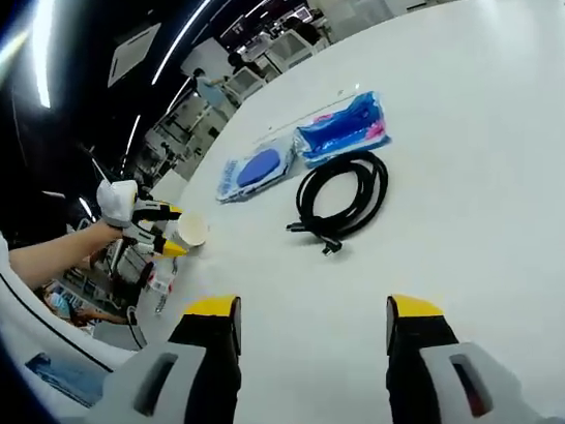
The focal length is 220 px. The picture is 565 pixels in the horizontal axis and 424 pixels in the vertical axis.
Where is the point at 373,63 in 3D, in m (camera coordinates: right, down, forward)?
(0.189, -0.325, 0.366)

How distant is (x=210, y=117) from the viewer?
4.153 meters

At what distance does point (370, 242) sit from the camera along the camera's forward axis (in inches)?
7.01

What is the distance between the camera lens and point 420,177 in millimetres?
172

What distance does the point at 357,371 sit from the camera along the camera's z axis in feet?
0.406

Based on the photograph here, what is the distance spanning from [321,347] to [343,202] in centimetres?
14.8

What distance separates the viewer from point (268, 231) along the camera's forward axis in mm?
291

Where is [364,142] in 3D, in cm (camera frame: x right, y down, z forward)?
(10.1, -8.7, 24.7)

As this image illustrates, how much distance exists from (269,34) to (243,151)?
327.0 cm

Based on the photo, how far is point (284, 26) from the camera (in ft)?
6.849

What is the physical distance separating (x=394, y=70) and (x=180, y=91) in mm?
5886

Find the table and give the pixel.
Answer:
(504,165)

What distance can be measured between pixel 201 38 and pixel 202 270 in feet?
20.633

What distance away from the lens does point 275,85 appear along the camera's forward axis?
83.7 centimetres

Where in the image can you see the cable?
(342, 194)

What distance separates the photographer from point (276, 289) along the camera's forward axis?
226 millimetres

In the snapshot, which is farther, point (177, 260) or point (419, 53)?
point (177, 260)

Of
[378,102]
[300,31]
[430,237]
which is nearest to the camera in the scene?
[430,237]

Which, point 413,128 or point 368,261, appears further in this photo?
point 413,128
